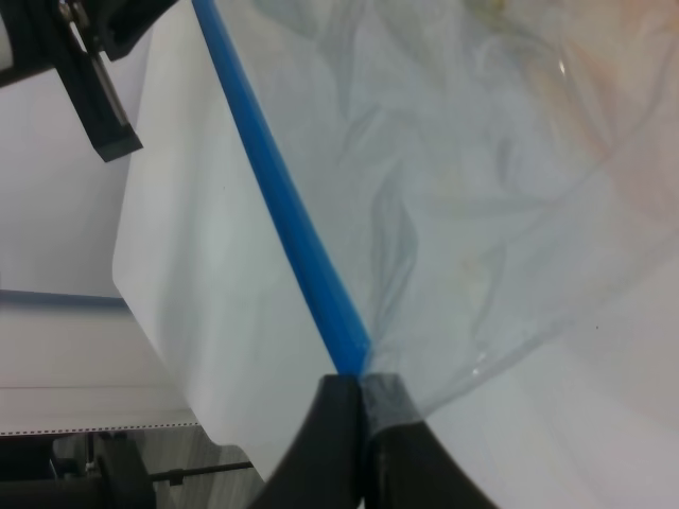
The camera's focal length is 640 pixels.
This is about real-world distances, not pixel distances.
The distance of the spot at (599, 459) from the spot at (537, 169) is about 10.6 cm.
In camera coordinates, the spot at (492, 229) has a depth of 26.9 cm.
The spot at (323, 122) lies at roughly 38.4 cm from the camera.
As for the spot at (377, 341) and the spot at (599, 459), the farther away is the spot at (377, 341).
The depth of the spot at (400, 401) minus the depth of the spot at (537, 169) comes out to -14.1 cm.
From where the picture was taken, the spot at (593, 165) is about 22.3 cm away.
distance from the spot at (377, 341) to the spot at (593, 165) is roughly 13.7 cm
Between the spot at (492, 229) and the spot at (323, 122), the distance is 15.3 cm.
